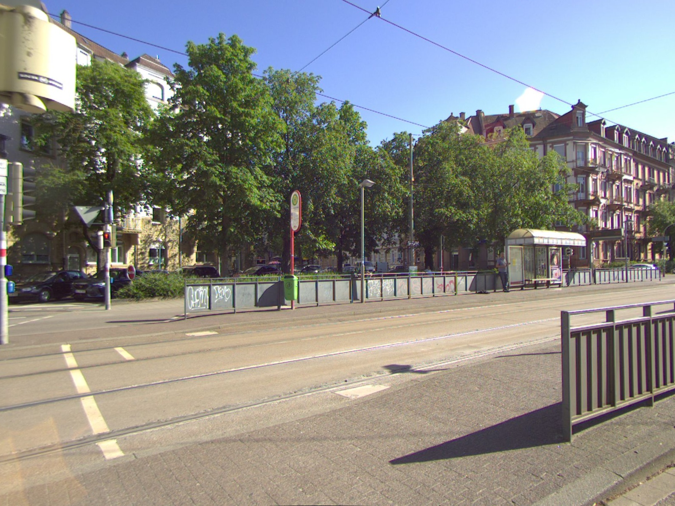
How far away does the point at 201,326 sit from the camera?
9.13 m

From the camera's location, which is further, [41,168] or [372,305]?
[41,168]

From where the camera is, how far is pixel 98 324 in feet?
32.3

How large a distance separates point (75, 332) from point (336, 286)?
7665 millimetres

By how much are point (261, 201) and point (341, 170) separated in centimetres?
540

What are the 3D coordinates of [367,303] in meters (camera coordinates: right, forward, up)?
(0.92, 13.04, -1.52)

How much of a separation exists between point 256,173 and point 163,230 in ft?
60.6

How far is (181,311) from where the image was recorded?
13062 mm

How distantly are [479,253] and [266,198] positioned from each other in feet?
121

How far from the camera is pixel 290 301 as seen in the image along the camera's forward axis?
41.7 ft

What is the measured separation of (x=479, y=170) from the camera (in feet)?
112

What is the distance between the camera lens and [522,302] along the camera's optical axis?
576 inches

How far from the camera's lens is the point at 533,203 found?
3509 centimetres

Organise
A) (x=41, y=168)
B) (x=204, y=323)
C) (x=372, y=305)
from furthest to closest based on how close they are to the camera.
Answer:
(x=41, y=168) > (x=372, y=305) > (x=204, y=323)

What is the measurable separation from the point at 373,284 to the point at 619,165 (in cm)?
5557

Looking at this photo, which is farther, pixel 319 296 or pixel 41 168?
pixel 41 168

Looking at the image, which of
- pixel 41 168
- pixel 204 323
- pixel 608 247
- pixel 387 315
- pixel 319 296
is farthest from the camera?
pixel 608 247

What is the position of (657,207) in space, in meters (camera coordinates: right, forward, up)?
(42.42, 56.83, 5.76)

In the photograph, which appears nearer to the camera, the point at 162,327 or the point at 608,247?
the point at 162,327

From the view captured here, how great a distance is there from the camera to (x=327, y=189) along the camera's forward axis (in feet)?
77.2

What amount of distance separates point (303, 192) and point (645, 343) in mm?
20272

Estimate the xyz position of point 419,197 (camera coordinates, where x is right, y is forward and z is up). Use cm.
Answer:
(595, 3052, 390)

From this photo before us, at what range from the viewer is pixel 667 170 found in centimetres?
6864
